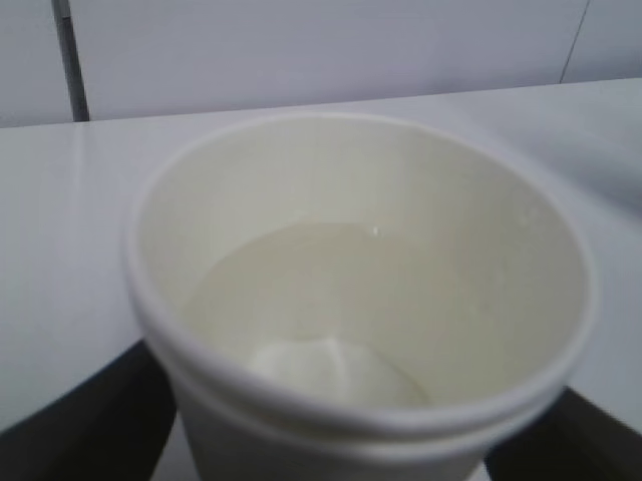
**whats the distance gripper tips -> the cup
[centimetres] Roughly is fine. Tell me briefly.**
From the end effector fingertips to the cup it is 4 centimeters.

